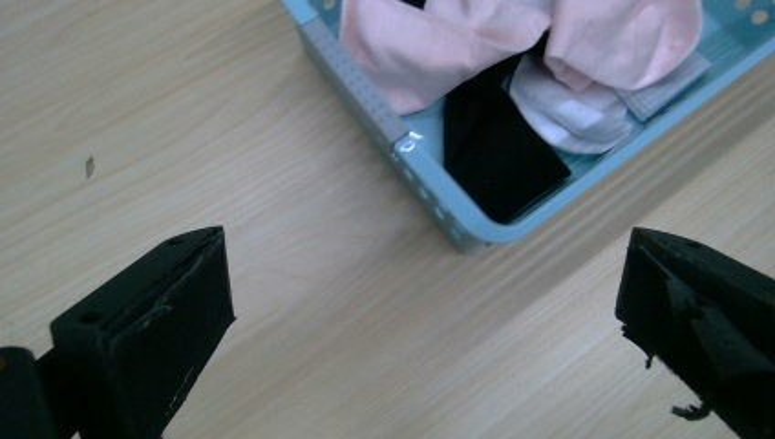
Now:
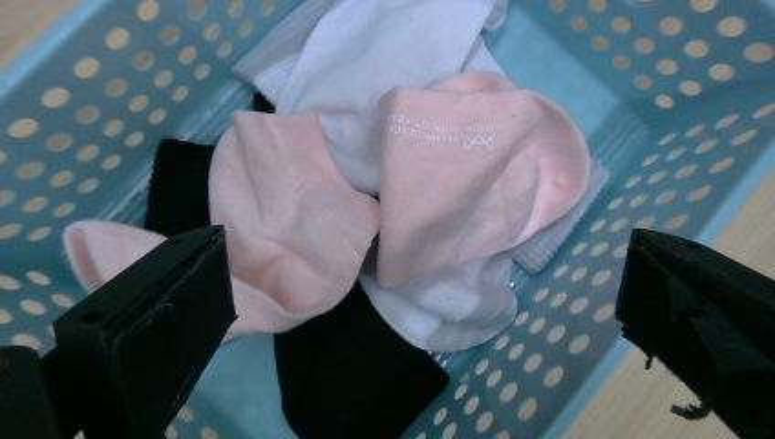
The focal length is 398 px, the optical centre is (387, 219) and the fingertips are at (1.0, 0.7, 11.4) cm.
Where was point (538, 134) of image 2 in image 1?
out of view
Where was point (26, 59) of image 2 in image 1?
out of view
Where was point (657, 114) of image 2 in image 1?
[751, 33]
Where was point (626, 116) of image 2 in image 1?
[725, 38]
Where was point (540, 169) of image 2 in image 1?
[662, 32]
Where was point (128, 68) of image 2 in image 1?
out of view
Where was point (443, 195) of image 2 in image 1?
[601, 4]
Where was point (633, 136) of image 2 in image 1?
[728, 52]
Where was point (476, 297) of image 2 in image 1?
[600, 114]
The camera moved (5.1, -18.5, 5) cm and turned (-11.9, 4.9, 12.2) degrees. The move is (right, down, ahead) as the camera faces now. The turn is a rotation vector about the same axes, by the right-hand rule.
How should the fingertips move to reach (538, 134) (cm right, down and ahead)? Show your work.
Same point in image 1: out of view, so can't triangulate
Estimated depth ≈ 17.0 cm
Right of the camera = (x − centre x) × depth / focal length = (538 − 387) × 17.0 / 398 = 6.4 cm
Down from the camera = (y − centre y) × depth / focal length = (134 − 219) × 17.0 / 398 = -3.6 cm
Offset = (right, down, depth) − fingertips = (6.4, -3.6, 17.0) − (1.0, 0.7, 11.4) = (5.4, -4.3, 5.6) cm
Between the fingers? no
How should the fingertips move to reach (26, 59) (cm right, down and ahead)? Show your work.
Same point in image 1: out of view, so can't triangulate
Estimated depth ≈ 12.7 cm
Right of the camera = (x − centre x) × depth / focal length = (26 − 387) × 12.7 / 398 = -11.5 cm
Down from the camera = (y − centre y) × depth / focal length = (59 − 219) × 12.7 / 398 = -5.1 cm
Offset = (right, down, depth) − fingertips = (-11.5, -5.1, 12.7) − (1.0, 0.7, 11.4) = (-12.5, -5.8, 1.3) cm
Between the fingers? no
